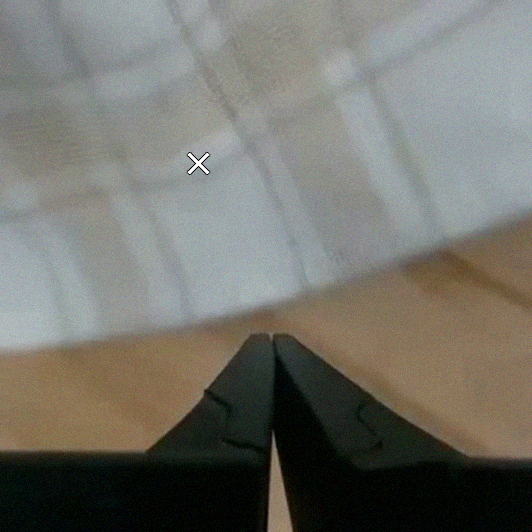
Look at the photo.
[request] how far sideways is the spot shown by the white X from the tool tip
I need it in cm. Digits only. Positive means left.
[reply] 2.0
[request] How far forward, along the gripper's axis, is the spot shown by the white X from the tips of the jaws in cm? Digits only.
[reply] 6.3
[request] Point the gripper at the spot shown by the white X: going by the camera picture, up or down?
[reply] up
